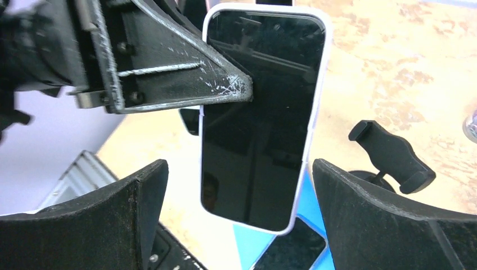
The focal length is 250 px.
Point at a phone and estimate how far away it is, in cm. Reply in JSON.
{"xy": [272, 39], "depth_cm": 13.8}
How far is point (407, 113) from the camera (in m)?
0.437
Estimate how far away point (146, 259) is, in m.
0.116
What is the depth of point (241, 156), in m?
0.164
